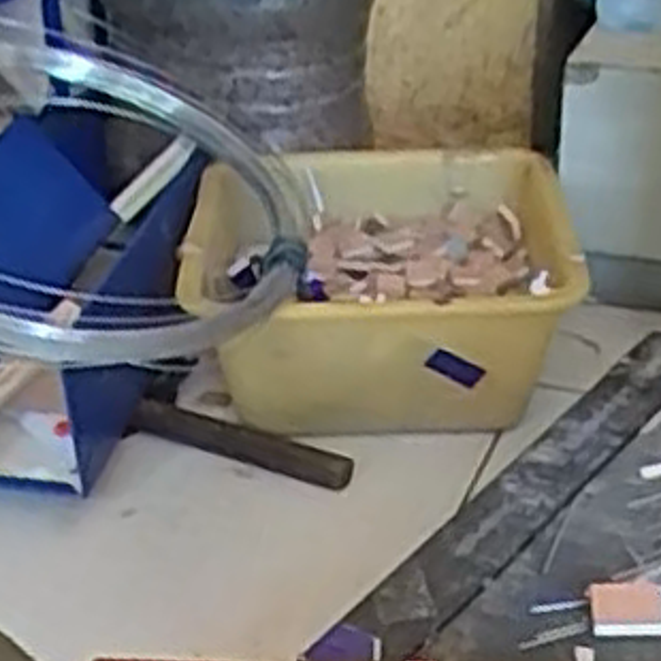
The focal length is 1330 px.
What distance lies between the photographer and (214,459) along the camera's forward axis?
902mm

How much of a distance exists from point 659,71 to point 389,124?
0.392m

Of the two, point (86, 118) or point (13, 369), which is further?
point (86, 118)

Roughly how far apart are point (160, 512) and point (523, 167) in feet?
1.293

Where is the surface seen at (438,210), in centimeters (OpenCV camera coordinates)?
(8.3, -9.2, 103.2)

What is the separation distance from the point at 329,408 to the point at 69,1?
0.460 metres

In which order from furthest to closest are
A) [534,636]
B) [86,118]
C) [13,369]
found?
[86,118]
[13,369]
[534,636]

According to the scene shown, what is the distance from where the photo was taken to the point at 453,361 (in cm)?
87.3

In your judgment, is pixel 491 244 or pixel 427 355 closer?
pixel 427 355

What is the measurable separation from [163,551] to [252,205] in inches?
10.76

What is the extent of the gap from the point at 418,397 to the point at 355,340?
0.068 meters

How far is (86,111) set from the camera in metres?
1.046

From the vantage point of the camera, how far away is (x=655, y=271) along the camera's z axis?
103.4 centimetres

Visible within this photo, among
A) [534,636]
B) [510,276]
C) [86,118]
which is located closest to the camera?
[534,636]

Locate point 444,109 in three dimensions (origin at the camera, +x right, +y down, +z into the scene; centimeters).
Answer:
(10.7, -20.6, 127.2)

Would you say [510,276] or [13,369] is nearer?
[13,369]

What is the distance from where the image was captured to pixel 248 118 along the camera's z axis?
1062mm

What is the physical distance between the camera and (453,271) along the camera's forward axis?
931 millimetres

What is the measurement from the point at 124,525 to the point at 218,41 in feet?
1.268

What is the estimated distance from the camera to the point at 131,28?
3.531ft

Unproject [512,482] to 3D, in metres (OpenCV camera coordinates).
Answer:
(0.073, 0.061, 0.526)

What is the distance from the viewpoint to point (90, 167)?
3.582 feet

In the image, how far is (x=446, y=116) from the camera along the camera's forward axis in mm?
1279
